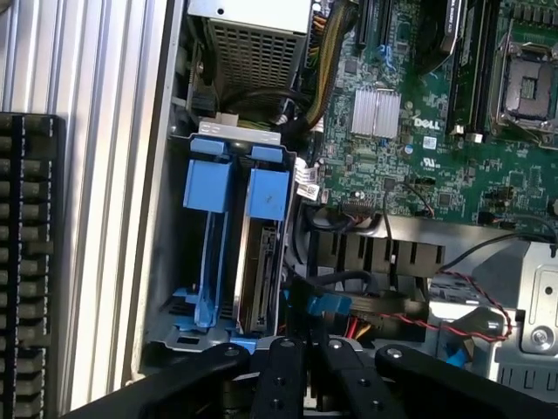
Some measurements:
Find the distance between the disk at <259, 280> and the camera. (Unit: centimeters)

Roughly 19.6 cm

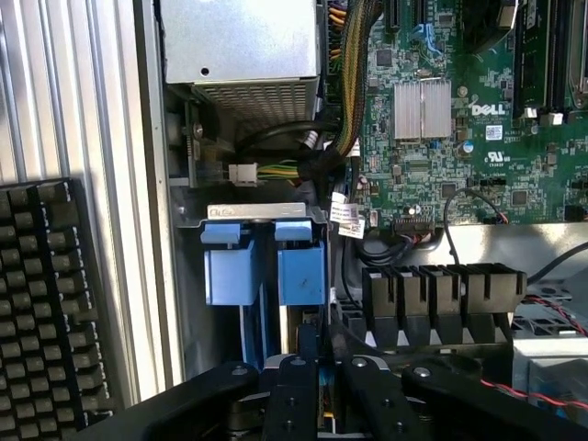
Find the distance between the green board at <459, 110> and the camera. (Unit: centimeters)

Roughly 28.9 cm

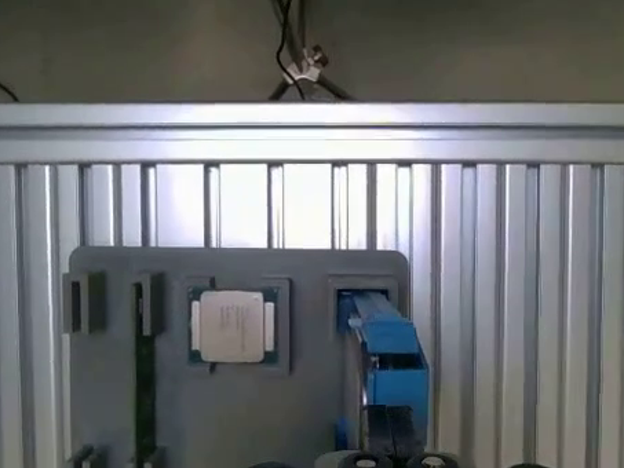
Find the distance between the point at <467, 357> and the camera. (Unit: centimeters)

Roughly 32.8 cm

